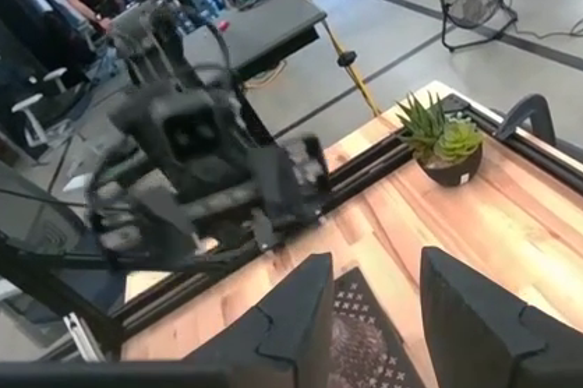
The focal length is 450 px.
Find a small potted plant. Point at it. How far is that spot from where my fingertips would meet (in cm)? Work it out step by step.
Where the fingertips would meet: at (380, 266), depth ~ 10.9 cm
Small potted plant: at (444, 138), depth ~ 67.3 cm
Ahead = object depth - fingertip depth = 67.3 - 10.9 = 56.4 cm
Right of the fingertips ~ 15.0 cm
Down from the fingertips ~ -9.4 cm
Distance = sqrt(ahead**2 + right**2 + down**2) = sqrt(56.4**2 + 15.0**2 + (-9.4)**2) = 59.1 cm
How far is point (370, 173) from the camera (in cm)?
80.3
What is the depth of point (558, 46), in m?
2.36
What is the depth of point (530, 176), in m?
0.65
